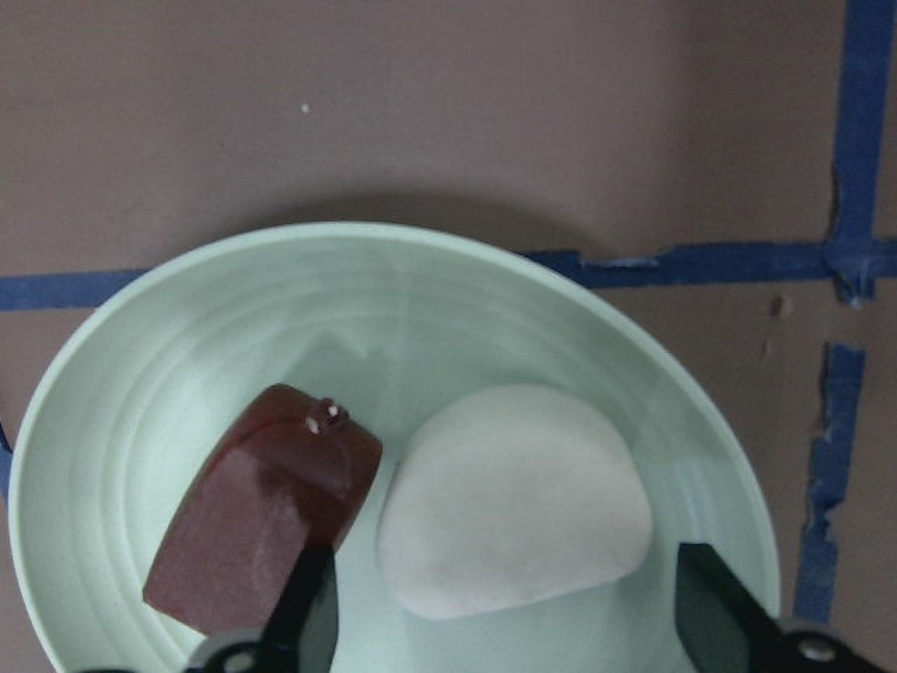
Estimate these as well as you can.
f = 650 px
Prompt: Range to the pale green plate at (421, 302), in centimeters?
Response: The pale green plate at (421, 302) sits about 16.0 cm away.

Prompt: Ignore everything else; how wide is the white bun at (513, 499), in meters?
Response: About 0.069 m across.

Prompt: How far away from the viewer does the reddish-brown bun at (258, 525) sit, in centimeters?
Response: It's roughly 14.4 cm from the lens.

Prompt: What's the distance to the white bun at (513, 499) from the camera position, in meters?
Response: Somewhere near 0.166 m.

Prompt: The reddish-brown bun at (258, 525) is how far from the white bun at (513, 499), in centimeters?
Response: They're about 6.2 cm apart.

